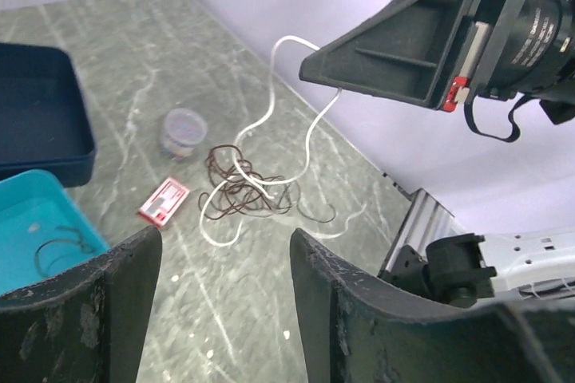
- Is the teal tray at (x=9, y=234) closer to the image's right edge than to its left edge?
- no
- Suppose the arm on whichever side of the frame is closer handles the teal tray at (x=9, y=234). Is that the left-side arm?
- yes
